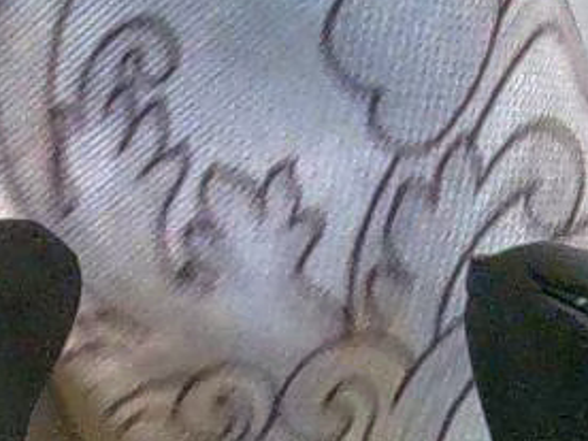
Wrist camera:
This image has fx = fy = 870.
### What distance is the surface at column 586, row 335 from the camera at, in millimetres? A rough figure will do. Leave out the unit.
81

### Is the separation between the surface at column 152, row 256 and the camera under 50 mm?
No.

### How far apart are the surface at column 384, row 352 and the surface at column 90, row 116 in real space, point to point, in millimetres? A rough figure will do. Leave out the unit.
57

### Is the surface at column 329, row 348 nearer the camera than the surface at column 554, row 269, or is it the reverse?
surface at column 554, row 269

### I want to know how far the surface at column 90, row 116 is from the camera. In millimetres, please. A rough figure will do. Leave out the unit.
113

